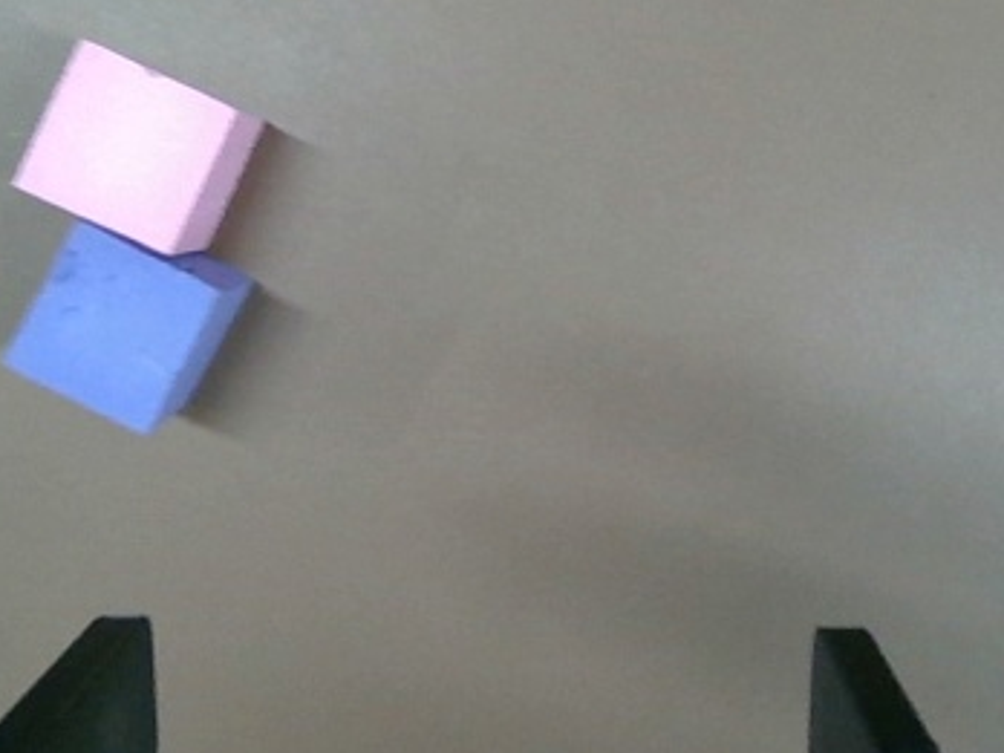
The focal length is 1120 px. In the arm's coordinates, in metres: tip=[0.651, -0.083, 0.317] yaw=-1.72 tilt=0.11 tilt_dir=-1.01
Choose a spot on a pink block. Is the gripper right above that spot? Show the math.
Pink block: at (131, 151)
Where the gripper would land: (473, 394)
Error right in the image ≈ -0.124 m
Error up in the image ≈ 0.102 m
Image right, in the arm's axes = (cos(yaw), sin(yaw)) = (cos(-1.72), sin(-1.72)) = (-0.149, -0.989)
Image up, in the arm's axes = (-sin(yaw), cos(yaw)) = (0.989, -0.149)
Move = error right × image right + error up × image up = -0.124 × (-0.149, -0.989) + 0.102 × (0.989, -0.149) = (0.119, 0.107) m
Target = tip + move = (0.651, -0.083) + (0.119, 0.107) = (0.770, 0.024) m
Length of the move = √(0.119² + 0.107²) = 0.160 m
Lined up (within 0.02 m)? 0.160 ≥ 0.02, so no
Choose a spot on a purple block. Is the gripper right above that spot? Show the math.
Purple block: at (125, 324)
Where the gripper would land: (473, 394)
Error right in the image ≈ -0.128 m
Error up in the image ≈ 0.037 m
Image right, in the arm's axes = (cos(yaw), sin(yaw)) = (cos(-1.72), sin(-1.72)) = (-0.149, -0.989)
Image up, in the arm's axes = (-sin(yaw), cos(yaw)) = (0.989, -0.149)
Move = error right × image right + error up × image up = -0.128 × (-0.149, -0.989) + 0.037 × (0.989, -0.149) = (0.056, 0.121) m
Target = tip + move = (0.651, -0.083) + (0.056, 0.121) = (0.707, 0.038) m
Length of the move = √(0.056² + 0.121²) = 0.133 m
Lined up (within 0.02 m)? 0.133 ≥ 0.02, so no
